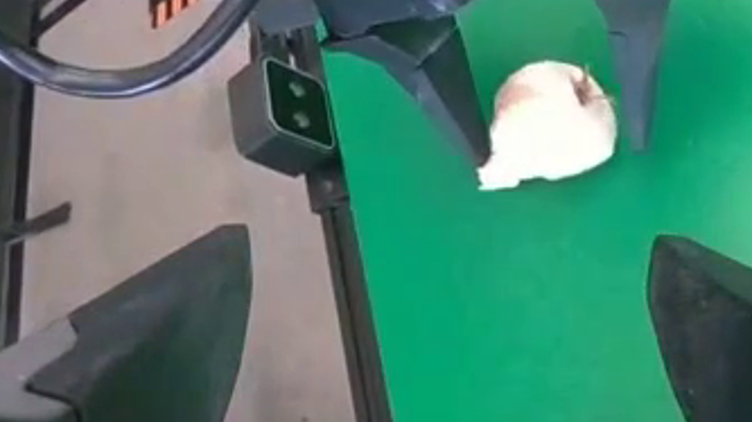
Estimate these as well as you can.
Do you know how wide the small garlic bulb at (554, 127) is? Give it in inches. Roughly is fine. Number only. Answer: 2
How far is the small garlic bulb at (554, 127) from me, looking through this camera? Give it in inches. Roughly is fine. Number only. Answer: 10
